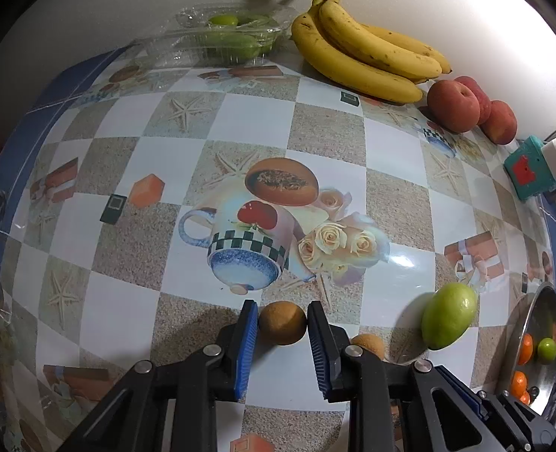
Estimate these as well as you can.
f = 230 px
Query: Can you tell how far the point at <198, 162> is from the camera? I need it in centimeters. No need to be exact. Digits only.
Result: 17
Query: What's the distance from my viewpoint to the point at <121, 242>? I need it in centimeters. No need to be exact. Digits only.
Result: 14
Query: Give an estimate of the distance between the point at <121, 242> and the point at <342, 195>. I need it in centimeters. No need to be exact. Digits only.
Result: 17
